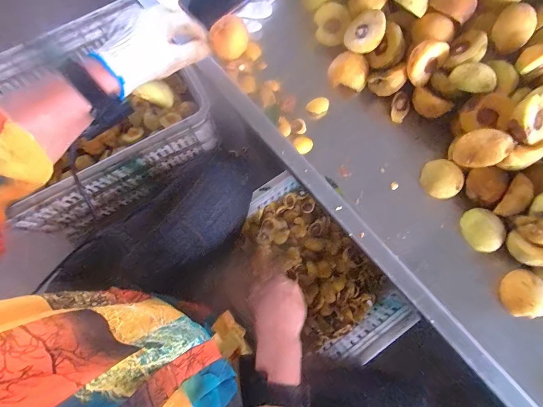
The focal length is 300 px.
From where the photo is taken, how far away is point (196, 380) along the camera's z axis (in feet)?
0.954

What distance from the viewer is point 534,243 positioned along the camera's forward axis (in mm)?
382

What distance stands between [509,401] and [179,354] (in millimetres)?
368

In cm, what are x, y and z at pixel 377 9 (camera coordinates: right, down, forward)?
(15.4, -28.3, 43.7)

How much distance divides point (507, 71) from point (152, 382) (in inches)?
20.64

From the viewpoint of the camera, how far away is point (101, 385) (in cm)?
20.8

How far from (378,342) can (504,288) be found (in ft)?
0.700

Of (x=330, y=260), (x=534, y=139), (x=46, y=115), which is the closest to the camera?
(x=46, y=115)

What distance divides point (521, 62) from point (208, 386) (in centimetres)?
53.5

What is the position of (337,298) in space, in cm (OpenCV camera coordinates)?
(13.8, 19.9, 63.0)

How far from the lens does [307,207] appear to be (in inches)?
26.37

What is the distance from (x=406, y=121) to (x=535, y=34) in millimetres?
190

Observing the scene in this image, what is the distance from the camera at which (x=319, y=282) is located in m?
0.629

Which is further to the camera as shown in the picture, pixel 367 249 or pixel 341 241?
pixel 341 241

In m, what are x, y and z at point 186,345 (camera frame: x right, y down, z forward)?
(-0.083, 0.138, 0.291)

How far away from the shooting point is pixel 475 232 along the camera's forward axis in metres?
0.411

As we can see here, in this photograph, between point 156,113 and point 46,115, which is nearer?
point 46,115

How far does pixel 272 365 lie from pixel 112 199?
24.13 inches

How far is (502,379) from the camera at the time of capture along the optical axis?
13.36 inches

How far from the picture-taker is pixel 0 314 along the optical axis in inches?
7.56

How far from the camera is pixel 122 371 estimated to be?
222 mm

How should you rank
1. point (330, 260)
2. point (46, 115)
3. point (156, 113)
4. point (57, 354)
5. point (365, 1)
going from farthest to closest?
point (156, 113), point (330, 260), point (365, 1), point (46, 115), point (57, 354)

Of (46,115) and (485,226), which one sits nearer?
(46,115)
